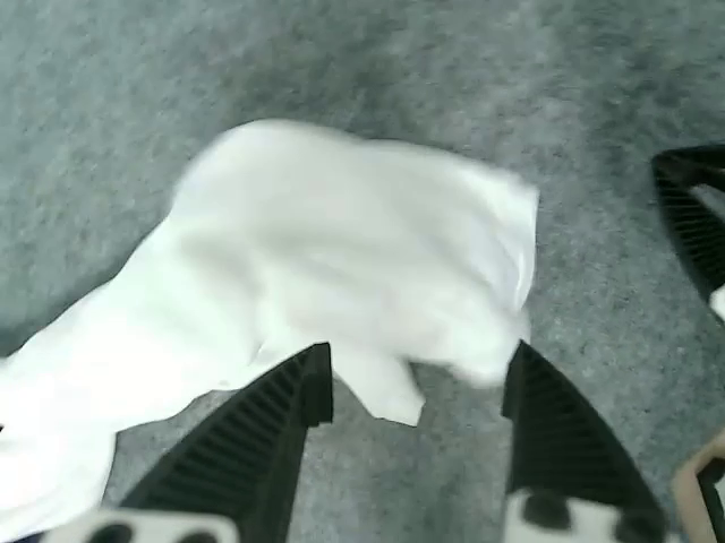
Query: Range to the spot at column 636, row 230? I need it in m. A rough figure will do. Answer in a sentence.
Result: The camera is separated from the spot at column 636, row 230 by 0.25 m.
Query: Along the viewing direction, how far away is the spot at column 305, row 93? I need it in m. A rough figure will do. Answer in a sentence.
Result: In this image, the depth of the spot at column 305, row 93 is roughly 0.26 m.
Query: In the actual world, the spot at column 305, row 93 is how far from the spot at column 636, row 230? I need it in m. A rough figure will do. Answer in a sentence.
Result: From the spot at column 305, row 93 to the spot at column 636, row 230 it is 0.18 m.
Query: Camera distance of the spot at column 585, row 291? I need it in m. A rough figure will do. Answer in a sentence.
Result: The z-distance from the camera to the spot at column 585, row 291 is 0.25 m.
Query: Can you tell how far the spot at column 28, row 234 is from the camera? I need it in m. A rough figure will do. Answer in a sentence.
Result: The picture puts the spot at column 28, row 234 at a depth of 0.27 m.
